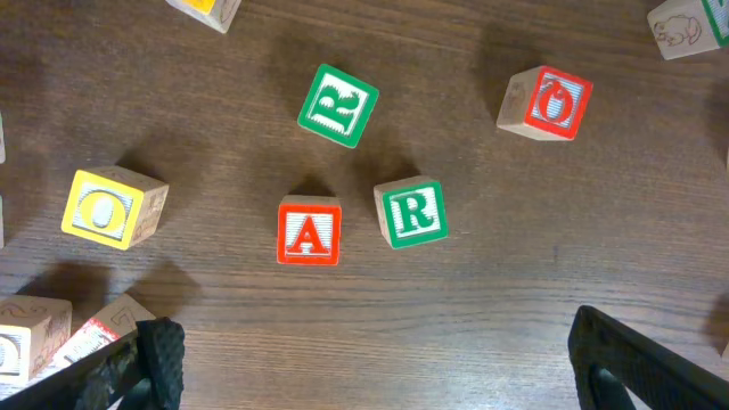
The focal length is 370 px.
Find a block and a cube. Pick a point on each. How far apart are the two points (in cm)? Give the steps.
Block: at (117, 197), depth ≈ 16.8 cm
Cube: at (548, 95), depth ≈ 18.3 cm
Gap in the image plane ≈ 21.1 cm
Depth gap = 18.3 - 16.8 = 1.5 cm
Total distance = √(gap in the image plane² + depth gap²) = √(21.1² + 1.5²) = 21.2 cm
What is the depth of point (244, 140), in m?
0.20
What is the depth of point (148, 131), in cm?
19.3
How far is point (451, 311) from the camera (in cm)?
23.1
